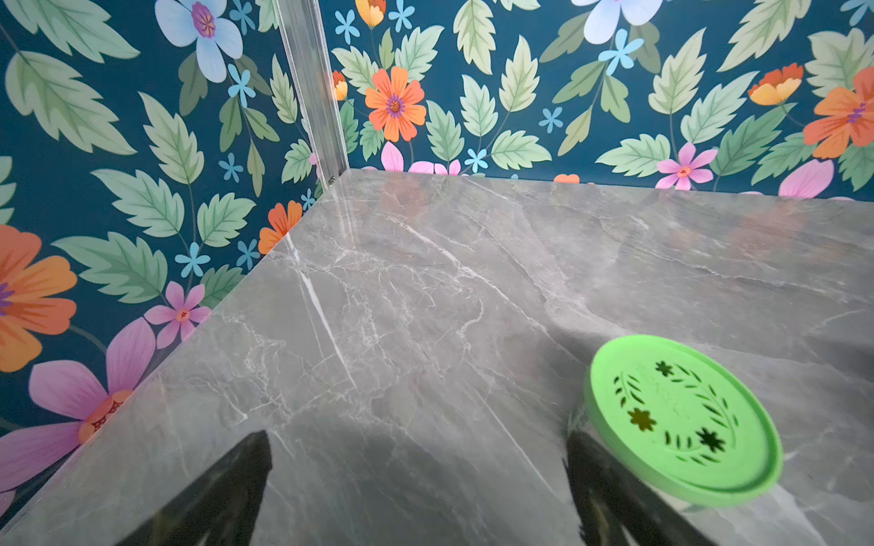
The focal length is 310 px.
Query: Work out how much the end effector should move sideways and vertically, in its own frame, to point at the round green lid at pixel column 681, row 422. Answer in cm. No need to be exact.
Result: 11 cm right, 2 cm down.
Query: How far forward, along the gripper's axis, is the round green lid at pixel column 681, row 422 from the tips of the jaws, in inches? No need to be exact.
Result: 1 in.
